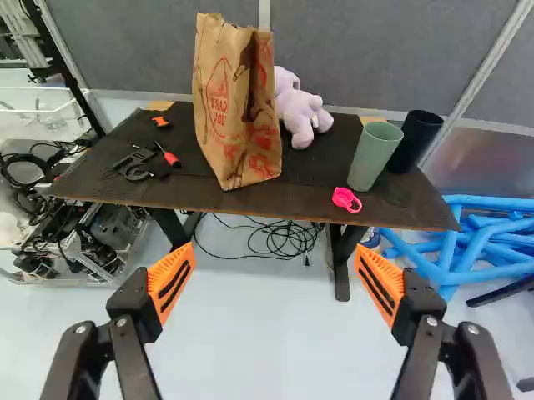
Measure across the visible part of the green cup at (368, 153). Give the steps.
Actual size ~ 8.0 cm
Opposite edges: (357, 146), (385, 164)
Size in pixels = sqrt((385 - 357)**2 + (164 - 146)**2) = 33 px
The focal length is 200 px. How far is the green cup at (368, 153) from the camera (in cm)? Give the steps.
Depth = focal length * actual size / size in pixels = 200 * 8.0 / 33 = 48.5 cm
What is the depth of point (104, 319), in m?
0.888
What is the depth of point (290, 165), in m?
0.632
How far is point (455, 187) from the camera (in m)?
1.179
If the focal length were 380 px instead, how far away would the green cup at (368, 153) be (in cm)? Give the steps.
Depth = focal length * actual size / size in pixels = 380 * 8.0 / 33 = 92.1 cm
